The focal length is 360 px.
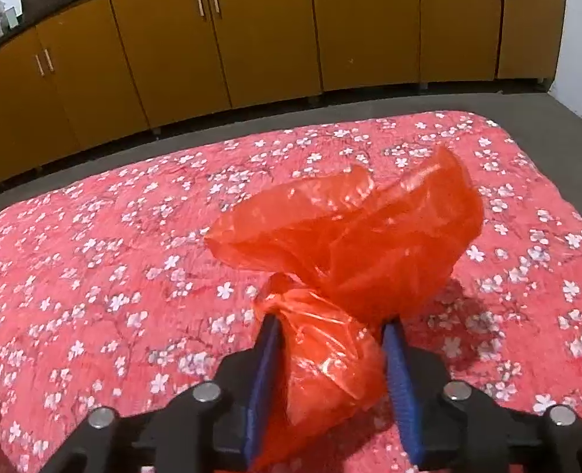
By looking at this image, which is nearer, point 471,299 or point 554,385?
point 554,385

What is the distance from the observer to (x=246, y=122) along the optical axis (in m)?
1.43

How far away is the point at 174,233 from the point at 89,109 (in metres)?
1.47

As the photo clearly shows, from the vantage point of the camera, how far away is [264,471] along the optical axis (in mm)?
109

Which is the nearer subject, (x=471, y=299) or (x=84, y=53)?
(x=471, y=299)

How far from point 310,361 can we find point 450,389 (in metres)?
0.04

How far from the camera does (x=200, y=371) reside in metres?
0.14

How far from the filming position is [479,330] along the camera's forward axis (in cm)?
13.3

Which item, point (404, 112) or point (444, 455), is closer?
point (444, 455)

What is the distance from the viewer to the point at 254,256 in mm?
114

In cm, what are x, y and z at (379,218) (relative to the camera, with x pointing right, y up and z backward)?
(2.4, 0.5, -9.7)

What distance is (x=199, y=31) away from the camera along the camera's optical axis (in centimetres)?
115.6

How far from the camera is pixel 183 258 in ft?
0.64

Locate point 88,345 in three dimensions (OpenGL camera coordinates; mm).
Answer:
(-108, -57, -162)

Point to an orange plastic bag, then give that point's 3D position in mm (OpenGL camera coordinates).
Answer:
[352, 260], at (17, -7, -100)

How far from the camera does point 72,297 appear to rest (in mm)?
189

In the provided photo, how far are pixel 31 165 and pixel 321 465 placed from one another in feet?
6.37

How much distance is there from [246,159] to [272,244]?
0.531 ft
